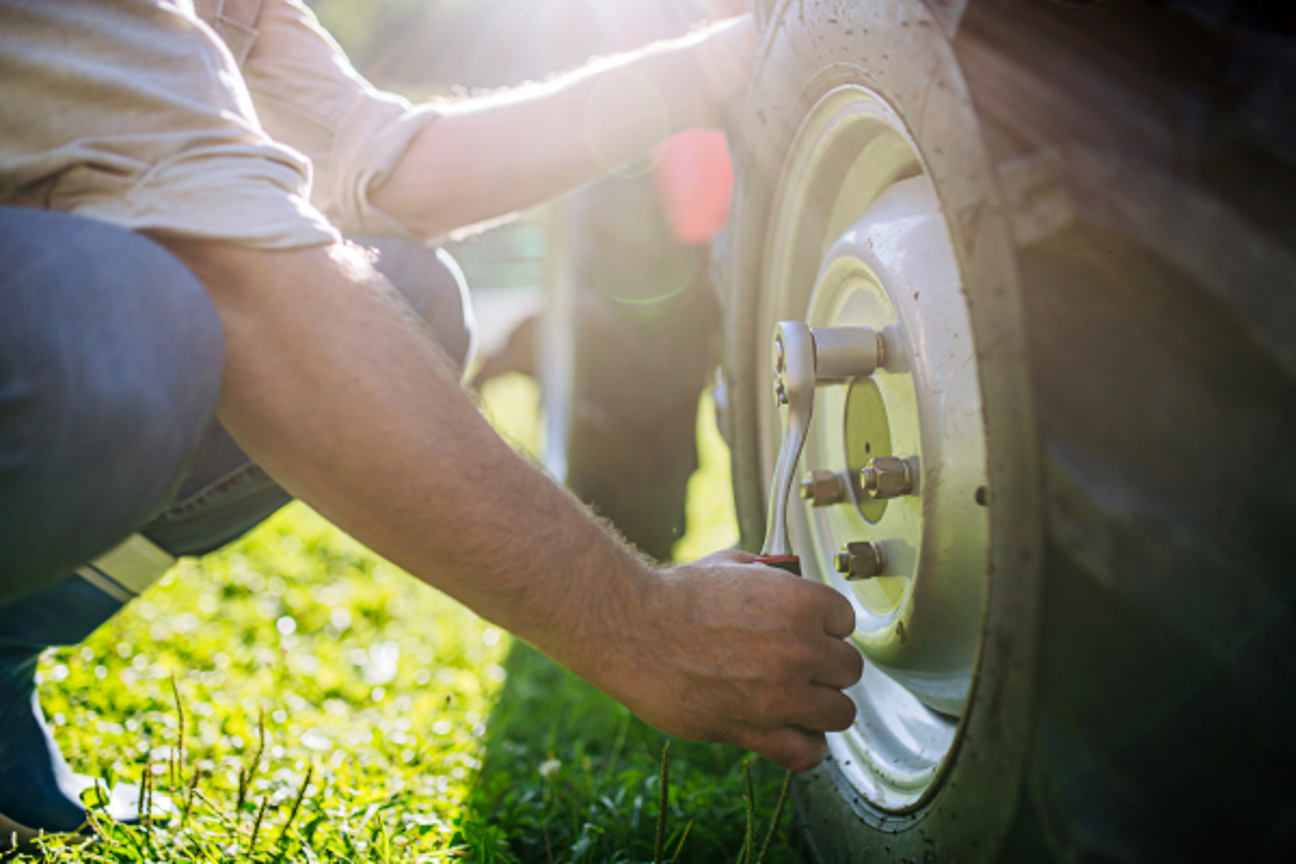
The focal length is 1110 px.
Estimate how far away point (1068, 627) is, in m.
0.451
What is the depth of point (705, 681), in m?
0.598
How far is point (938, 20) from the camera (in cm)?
49.2
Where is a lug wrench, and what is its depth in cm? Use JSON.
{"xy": [800, 402], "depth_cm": 65.8}
